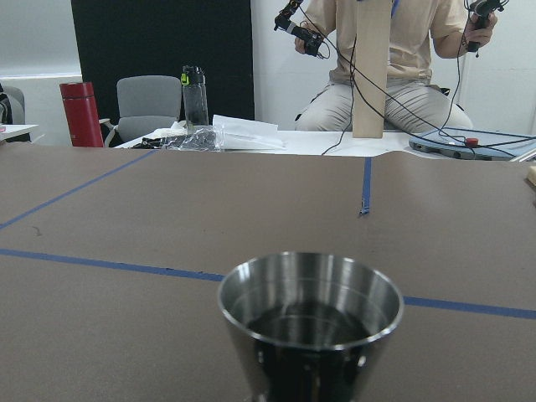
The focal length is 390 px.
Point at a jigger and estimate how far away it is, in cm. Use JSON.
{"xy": [311, 317], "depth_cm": 22.7}
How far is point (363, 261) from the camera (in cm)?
35.1
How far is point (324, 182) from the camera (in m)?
0.55
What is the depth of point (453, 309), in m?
0.28
